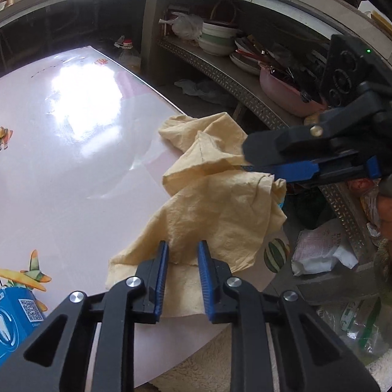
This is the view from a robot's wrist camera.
In camera coordinates, the crumpled yellow cloth at (219,205) has a depth of 0.105 meters.
The camera's distance to the pink table at (59,136) comes out to 0.154 meters.
The straight-line distance between the pink basin at (286,88) and the surface at (295,118) is 0.117 meters.
Between the pink basin at (286,88) and the surface at (99,224), the nearer to the camera turns out to be the surface at (99,224).
From the lens, the surface at (173,138) is about 0.164 meters away.
Of the surface at (327,242) and the surface at (301,87), the one sitting further away is the surface at (327,242).
Of the surface at (295,118) and the surface at (61,127), the camera is farther from the surface at (295,118).
